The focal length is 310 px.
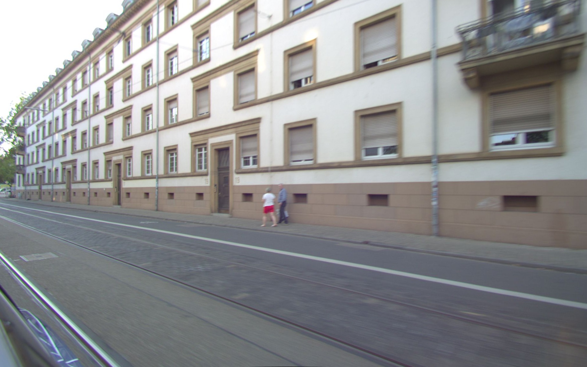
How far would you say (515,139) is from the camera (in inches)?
332

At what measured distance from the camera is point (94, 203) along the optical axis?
96.4 feet

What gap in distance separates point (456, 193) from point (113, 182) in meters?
26.5

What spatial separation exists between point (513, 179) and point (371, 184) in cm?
408

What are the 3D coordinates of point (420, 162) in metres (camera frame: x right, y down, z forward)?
(4.18, -0.60, 9.72)

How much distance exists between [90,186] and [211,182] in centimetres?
2021

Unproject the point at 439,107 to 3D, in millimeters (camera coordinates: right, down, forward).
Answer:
(4626, -2237, 9367)

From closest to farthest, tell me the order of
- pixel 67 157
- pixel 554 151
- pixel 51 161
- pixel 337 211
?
pixel 554 151, pixel 337 211, pixel 67 157, pixel 51 161

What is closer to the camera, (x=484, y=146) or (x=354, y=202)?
(x=484, y=146)

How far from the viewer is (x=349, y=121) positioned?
11.4 meters

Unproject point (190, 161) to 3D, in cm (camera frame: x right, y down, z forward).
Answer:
(-592, -120, 1840)

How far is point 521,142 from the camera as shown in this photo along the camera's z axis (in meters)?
8.23

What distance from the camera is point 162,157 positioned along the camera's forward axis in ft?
68.1

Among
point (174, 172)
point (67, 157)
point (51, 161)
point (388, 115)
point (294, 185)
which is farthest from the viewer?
point (51, 161)

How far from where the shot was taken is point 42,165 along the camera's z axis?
144ft

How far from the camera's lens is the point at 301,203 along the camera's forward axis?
13.0 m

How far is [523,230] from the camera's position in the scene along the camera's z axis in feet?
26.2

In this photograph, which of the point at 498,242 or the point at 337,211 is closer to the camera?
the point at 498,242

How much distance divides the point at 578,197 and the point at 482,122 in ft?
9.25

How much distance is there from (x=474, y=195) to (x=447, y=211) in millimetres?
865

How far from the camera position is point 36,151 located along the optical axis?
46.4 meters

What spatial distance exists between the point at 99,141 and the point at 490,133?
3114cm

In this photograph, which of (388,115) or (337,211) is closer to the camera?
(388,115)
